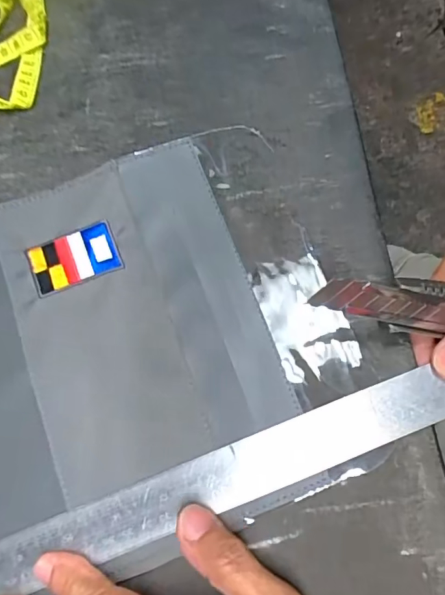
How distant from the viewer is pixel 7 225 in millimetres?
300

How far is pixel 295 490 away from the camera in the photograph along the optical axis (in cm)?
22.9

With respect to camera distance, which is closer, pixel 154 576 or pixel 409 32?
pixel 154 576

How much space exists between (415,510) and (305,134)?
0.23 meters

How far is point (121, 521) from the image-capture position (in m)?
0.23

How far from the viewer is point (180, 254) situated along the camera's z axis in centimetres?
28.1

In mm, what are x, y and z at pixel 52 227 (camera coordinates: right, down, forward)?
(-99, -40, 296)

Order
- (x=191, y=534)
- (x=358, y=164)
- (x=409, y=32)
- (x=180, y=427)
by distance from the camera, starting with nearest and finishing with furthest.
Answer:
(x=191, y=534)
(x=180, y=427)
(x=358, y=164)
(x=409, y=32)

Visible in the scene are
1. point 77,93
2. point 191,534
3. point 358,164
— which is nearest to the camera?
point 191,534

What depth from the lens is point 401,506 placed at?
22.0 centimetres

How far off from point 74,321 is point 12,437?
2.69 inches

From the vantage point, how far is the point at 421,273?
45.6cm

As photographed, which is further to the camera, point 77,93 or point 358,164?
point 77,93

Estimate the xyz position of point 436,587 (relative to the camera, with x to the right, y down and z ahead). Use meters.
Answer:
(0.104, 0.141, 0.205)

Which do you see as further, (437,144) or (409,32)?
(409,32)

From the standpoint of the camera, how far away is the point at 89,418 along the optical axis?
0.831 ft

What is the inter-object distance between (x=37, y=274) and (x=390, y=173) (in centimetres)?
121.8

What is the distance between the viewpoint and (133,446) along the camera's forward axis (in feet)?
0.81

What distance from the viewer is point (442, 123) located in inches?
52.14

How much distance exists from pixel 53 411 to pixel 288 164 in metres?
0.20

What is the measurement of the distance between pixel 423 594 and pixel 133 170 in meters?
0.28

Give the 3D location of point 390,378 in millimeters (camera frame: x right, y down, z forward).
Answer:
(91, 44, 240)

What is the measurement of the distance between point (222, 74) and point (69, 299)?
0.18 metres
